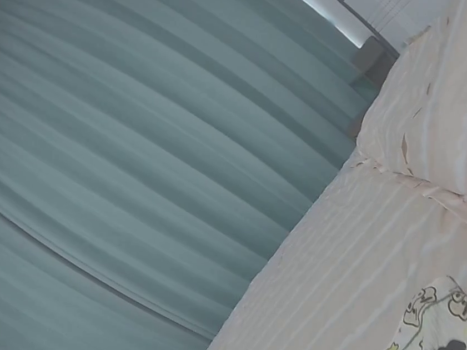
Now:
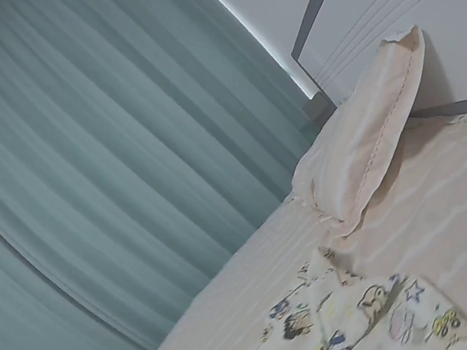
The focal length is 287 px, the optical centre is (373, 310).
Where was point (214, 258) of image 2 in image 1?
[267, 235]
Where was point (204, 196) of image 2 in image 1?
[249, 169]
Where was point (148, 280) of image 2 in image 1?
[197, 266]
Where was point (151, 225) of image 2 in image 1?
[194, 207]
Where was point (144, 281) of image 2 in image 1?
[193, 267]
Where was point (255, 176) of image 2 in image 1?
[305, 142]
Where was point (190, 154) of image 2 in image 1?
[228, 124]
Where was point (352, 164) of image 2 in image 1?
out of view
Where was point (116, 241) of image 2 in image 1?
[158, 229]
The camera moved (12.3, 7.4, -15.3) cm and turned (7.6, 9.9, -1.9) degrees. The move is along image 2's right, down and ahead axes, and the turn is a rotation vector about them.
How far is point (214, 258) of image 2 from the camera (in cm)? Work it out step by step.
In image 1: (267, 235)
Lens distortion: too large to triangulate
Depth ≈ 149.3 cm
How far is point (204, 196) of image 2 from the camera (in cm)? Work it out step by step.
In image 1: (249, 169)
Lens distortion: too large to triangulate
Depth ≈ 133.4 cm
